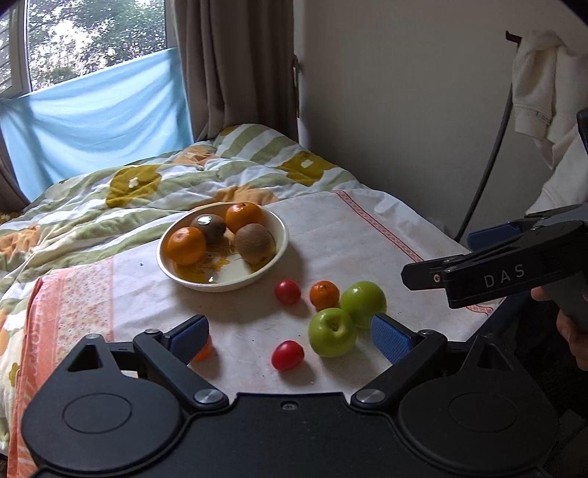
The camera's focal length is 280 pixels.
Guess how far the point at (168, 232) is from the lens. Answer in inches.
About 16.3 inches
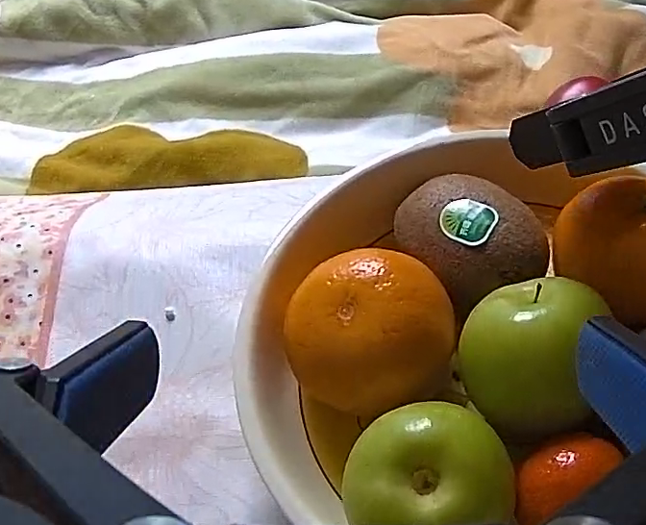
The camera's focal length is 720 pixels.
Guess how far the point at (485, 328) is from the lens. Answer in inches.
About 8.9 inches
